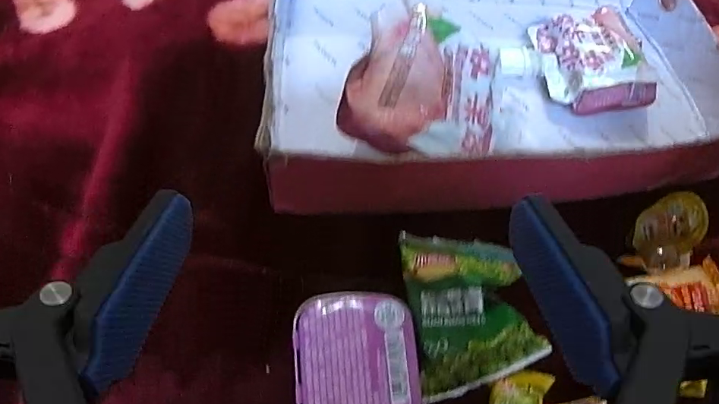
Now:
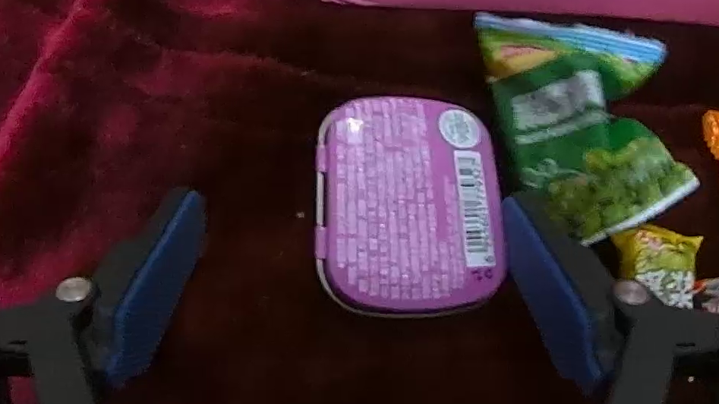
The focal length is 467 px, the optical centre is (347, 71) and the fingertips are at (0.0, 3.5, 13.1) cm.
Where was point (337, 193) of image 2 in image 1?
[306, 366]
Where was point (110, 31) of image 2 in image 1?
[114, 239]
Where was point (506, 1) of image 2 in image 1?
[421, 208]
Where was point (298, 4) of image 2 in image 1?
[258, 211]
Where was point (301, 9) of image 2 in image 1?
[260, 216]
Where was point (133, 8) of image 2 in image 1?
[128, 213]
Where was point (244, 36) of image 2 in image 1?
[218, 240]
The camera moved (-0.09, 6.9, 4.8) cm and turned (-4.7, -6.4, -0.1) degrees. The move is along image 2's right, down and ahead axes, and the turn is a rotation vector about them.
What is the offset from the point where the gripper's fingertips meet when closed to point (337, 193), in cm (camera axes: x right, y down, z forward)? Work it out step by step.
Match in image 1: (306, 366)
Lens distortion: too large to triangulate
Estimated depth ≈ 11.1 cm
Right of the camera = (x − centre x) × depth / focal length = (337 − 347) × 11.1 / 467 = -0.2 cm
Down from the camera = (y − centre y) × depth / focal length = (193 − 71) × 11.1 / 467 = 2.9 cm
Offset = (right, down, depth) − fingertips = (-0.2, 2.9, 11.1) − (0.0, 3.5, 13.1) = (-0.2, -0.6, -2.0) cm
Between the fingers? maybe
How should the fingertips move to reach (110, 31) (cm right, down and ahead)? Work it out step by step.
Match in image 1: (114, 239)
Lens distortion: too large to triangulate
Estimated depth ≈ 13.7 cm
Right of the camera ≈ -7.7 cm
Down from the camera ≈ -1.3 cm
Offset = (right, down, depth) − fingertips = (-7.7, -1.3, 13.7) − (0.0, 3.5, 13.1) = (-7.7, -4.8, 0.6) cm
Between the fingers? no
